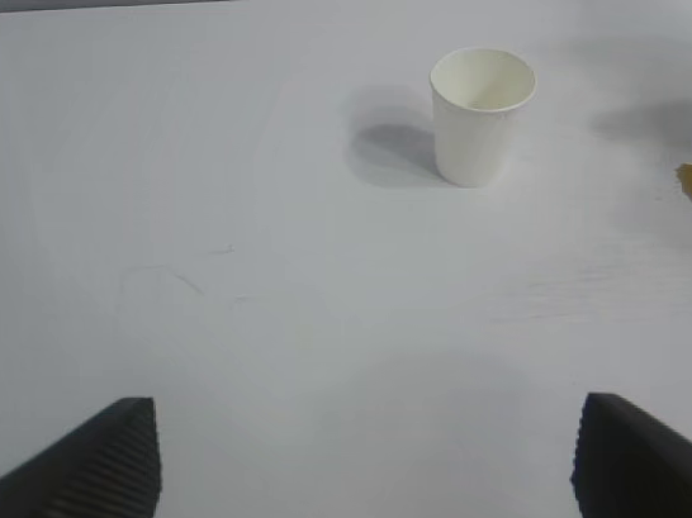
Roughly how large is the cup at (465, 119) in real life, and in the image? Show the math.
Real span ≈ 9.5 cm
Edges: (442, 174), (497, 50)
Apparent span = √((497 - 442)² + (174 - 50)²) = 136 px
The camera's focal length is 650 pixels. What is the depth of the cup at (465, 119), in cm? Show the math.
Depth = focal length · real span / apparent span = 650 · 9.5 / 136 = 45.4 cm
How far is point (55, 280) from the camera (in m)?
0.439
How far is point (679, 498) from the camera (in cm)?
8.9
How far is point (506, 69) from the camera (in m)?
0.472
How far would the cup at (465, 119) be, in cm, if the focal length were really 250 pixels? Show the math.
Depth = focal length · real span / apparent span = 250 · 9.5 / 136 = 17.5 cm
